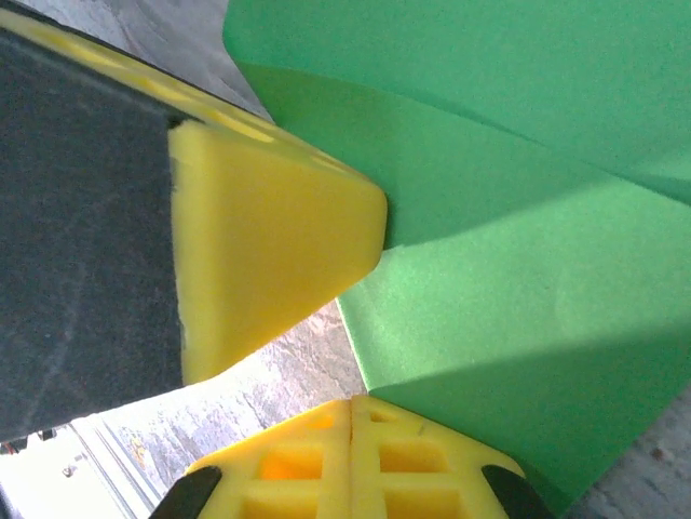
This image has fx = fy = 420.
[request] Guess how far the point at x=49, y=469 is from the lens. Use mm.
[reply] 334mm.
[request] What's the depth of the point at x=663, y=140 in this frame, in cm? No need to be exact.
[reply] The camera is 5cm from the point at x=663, y=140.
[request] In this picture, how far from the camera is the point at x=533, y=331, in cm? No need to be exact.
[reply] It's roughly 7cm from the lens.
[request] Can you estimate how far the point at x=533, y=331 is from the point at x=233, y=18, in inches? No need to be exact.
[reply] Best guess: 3in.
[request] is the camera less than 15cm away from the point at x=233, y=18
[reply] yes
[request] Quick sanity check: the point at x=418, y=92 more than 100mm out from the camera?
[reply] no
